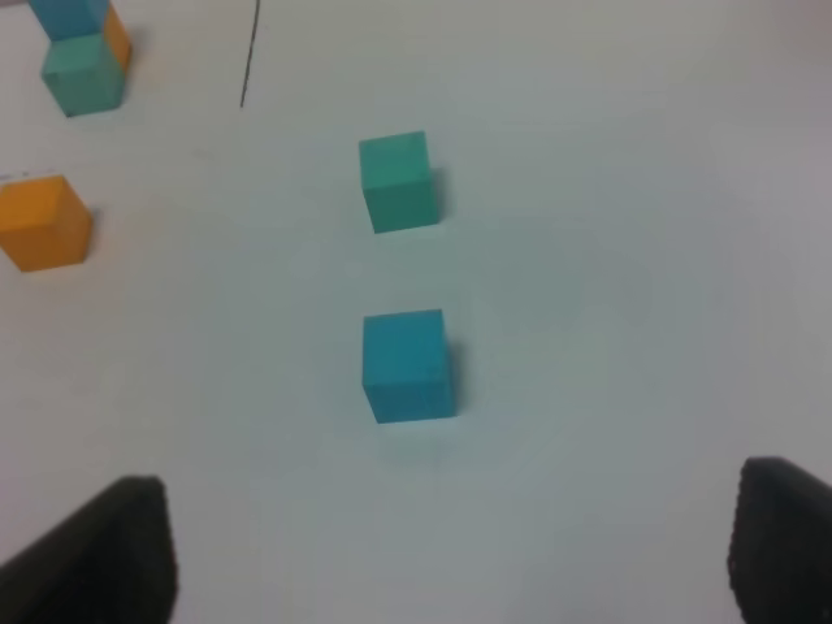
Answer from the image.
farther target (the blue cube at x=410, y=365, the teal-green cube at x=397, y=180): the teal-green cube
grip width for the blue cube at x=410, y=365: 4 cm
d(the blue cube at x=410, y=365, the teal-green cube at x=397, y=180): 13 cm
